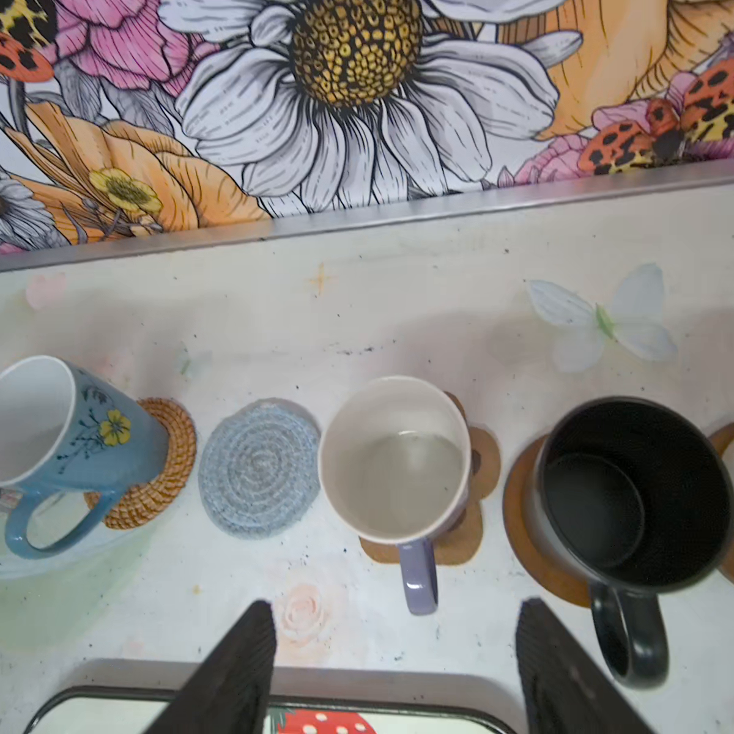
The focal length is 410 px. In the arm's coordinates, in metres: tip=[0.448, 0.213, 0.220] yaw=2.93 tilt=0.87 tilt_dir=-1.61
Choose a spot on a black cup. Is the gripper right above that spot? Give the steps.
Black cup: at (629, 493)
Where the gripper would land: (454, 584)
Error right in the picture: about 0.118 m
Error up in the picture: about 0.051 m
Picture right, in the arm's axes = (cos(yaw), sin(yaw)) = (cos(2.93), sin(2.93)) = (-0.978, 0.210)
Picture up, in the arm's axes = (-sin(yaw), cos(yaw)) = (-0.210, -0.978)
Move = error right * picture right + error up * picture up = 0.118 * (-0.978, 0.210) + 0.051 * (-0.210, -0.978) = (-0.126, -0.025) m
Goal = tip + move = (0.448, 0.213) + (-0.126, -0.025) = (0.322, 0.188) m
Length of the move = sqrt((-0.126)^2 + (-0.025)^2) = 0.128 m
Lined up (within 0.02 m)? 0.128 >= 0.02, so no
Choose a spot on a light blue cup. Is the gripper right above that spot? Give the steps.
Light blue cup: at (71, 454)
Where the gripper would land: (454, 584)
Error right in the picture: about -0.231 m
Error up in the picture: about 0.076 m
Picture right, in the arm's axes = (cos(yaw), sin(yaw)) = (cos(2.93), sin(2.93)) = (-0.978, 0.210)
Picture up, in the arm's axes = (-sin(yaw), cos(yaw)) = (-0.210, -0.978)
Move = error right * picture right + error up * picture up = -0.231 * (-0.978, 0.210) + 0.076 * (-0.210, -0.978) = (0.210, -0.123) m
Goal = tip + move = (0.448, 0.213) + (0.210, -0.123) = (0.658, 0.090) m
Length of the move = sqrt(0.210^2 + (-0.123)^2) = 0.243 m
Lined up (within 0.02 m)? 0.243 >= 0.02, so no
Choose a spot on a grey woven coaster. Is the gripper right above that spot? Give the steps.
Grey woven coaster: at (258, 465)
Where the gripper would land: (454, 584)
Error right in the picture: about -0.153 m
Error up in the picture: about 0.086 m
Picture right, in the arm's axes = (cos(yaw), sin(yaw)) = (cos(2.93), sin(2.93)) = (-0.978, 0.210)
Picture up, in the arm's axes = (-sin(yaw), cos(yaw)) = (-0.210, -0.978)
Move = error right * picture right + error up * picture up = -0.153 * (-0.978, 0.210) + 0.086 * (-0.210, -0.978) = (0.132, -0.116) m
Goal = tip + move = (0.448, 0.213) + (0.132, -0.116) = (0.580, 0.097) m
Length of the move = sqrt(0.132^2 + (-0.116)^2) = 0.176 m
Lined up (within 0.02 m)? 0.176 >= 0.02, so no
